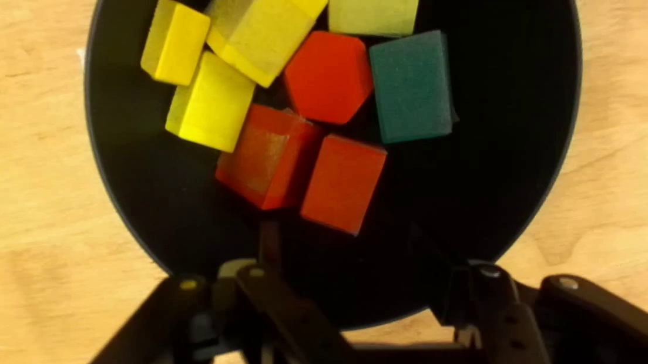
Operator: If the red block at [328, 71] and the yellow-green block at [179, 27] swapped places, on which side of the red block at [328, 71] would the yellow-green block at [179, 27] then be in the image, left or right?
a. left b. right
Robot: b
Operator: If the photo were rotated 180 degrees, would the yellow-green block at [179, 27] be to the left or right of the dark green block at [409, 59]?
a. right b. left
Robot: a
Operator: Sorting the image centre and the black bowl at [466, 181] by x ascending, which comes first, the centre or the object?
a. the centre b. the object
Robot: a
